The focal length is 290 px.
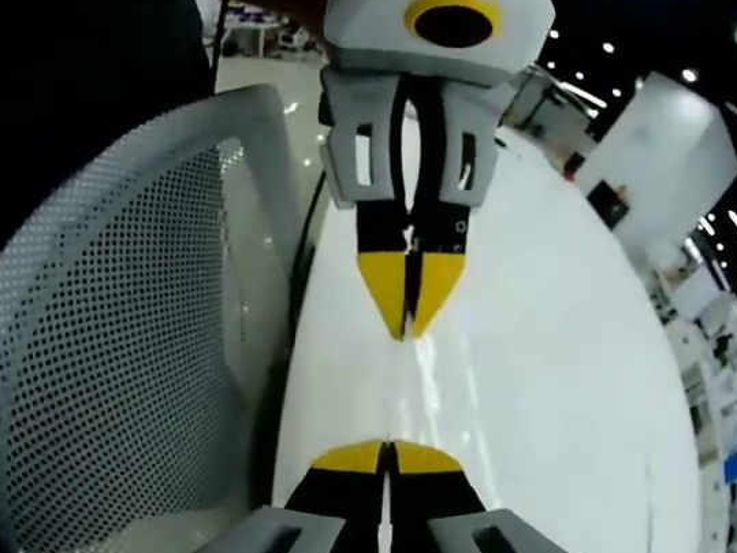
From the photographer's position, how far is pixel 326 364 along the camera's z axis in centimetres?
21.6

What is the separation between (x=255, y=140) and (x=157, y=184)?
9.8cm

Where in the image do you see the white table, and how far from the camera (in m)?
(588, 388), 0.297 m

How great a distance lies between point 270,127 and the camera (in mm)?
213

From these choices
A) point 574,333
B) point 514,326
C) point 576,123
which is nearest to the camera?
point 514,326

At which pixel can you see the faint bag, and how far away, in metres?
(427, 385), 0.233 metres

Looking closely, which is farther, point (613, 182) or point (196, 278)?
point (613, 182)

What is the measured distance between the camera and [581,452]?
0.227 m

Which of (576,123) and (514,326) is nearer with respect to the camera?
(514,326)

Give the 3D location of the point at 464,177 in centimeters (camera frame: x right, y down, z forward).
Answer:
(4.3, -4.6, 12.1)

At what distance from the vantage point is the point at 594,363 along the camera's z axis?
1.100 ft

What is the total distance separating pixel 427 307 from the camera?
0.441 feet

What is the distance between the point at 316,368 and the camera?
0.211 m

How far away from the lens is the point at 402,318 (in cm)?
13.6

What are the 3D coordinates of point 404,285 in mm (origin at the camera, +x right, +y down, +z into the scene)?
(16, 4, 130)

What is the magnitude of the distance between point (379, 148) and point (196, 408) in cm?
19.2

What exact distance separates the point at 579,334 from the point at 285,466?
44.5cm

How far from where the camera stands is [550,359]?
1.002ft

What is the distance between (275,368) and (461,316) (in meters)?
0.195
